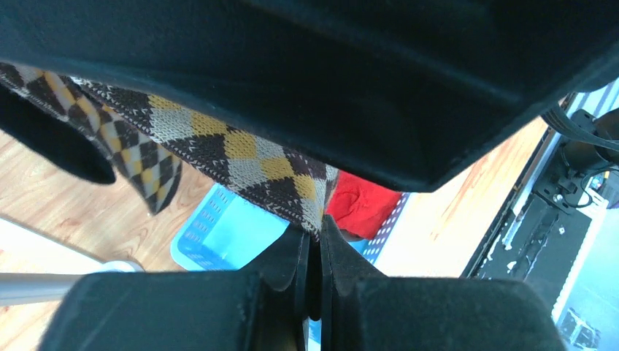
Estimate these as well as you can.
Prompt: Depth of the spot at (146,72) from the viewer?
Response: 51 millimetres

Prompt: Distance of the spot at (442,115) from the lens?
Response: 53 millimetres

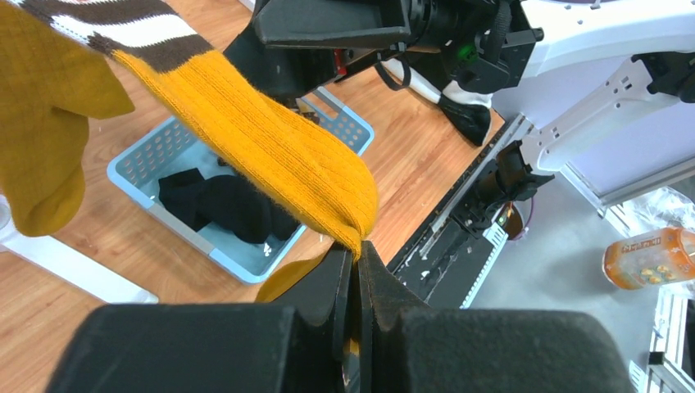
Prompt: Depth of the spot at (604,267) from the viewer?
Response: 753 millimetres

Prompt: Distance of the spot at (610,123) from the lens?
Response: 445 millimetres

